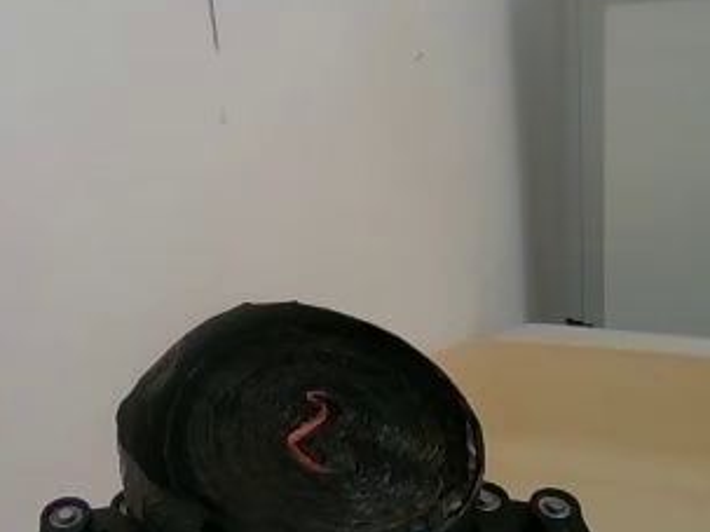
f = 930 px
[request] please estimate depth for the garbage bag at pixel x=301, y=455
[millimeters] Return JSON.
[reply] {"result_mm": 121}
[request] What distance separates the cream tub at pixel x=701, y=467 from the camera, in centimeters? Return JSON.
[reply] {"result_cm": 56.0}
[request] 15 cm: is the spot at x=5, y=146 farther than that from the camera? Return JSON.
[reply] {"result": true}
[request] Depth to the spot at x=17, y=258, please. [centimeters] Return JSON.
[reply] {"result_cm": 27.2}
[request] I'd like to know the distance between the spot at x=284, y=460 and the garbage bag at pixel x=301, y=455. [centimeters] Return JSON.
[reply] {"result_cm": 0.3}
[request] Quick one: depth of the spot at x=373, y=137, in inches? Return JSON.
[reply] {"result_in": 21.6}
